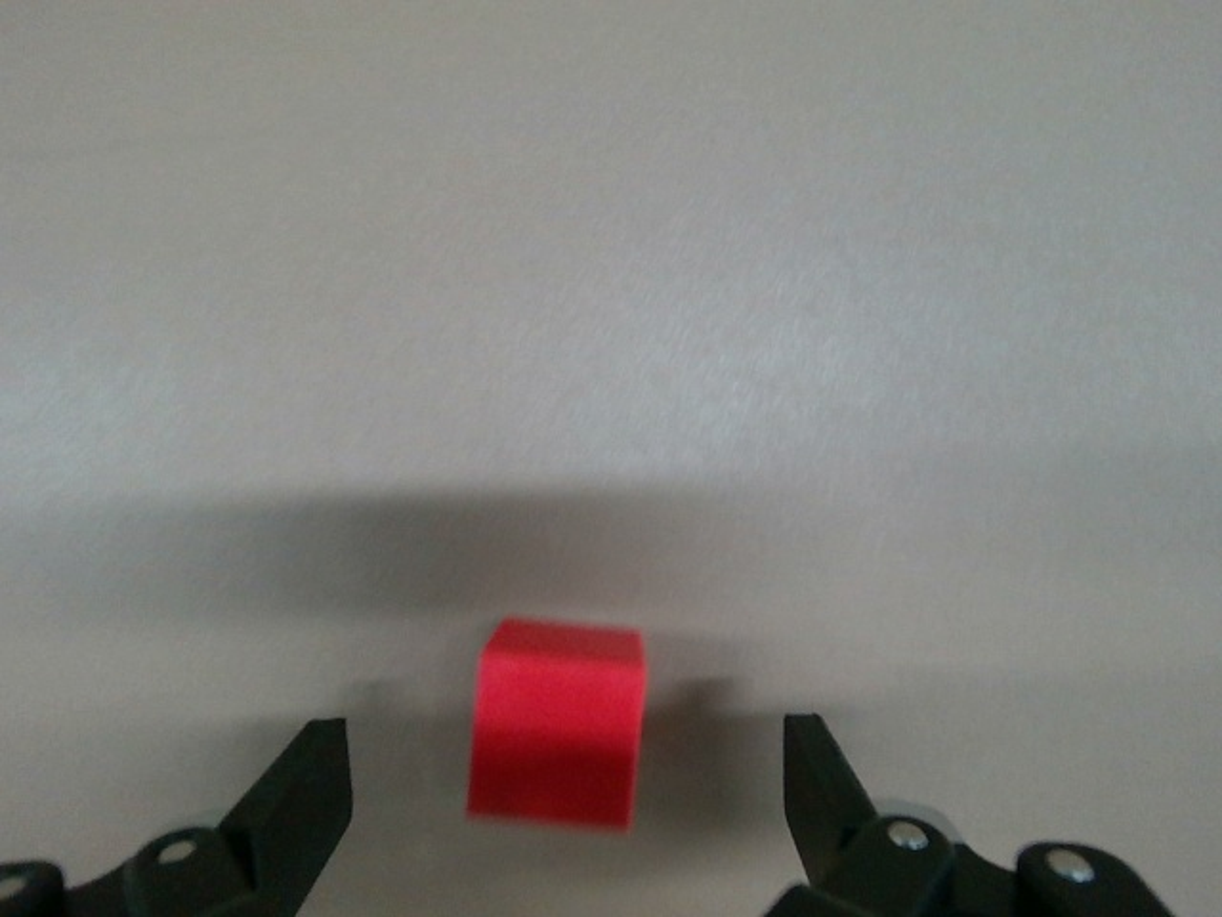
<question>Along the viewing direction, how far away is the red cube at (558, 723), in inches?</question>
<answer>6.0 inches</answer>
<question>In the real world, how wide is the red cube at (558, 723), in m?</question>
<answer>0.035 meters</answer>
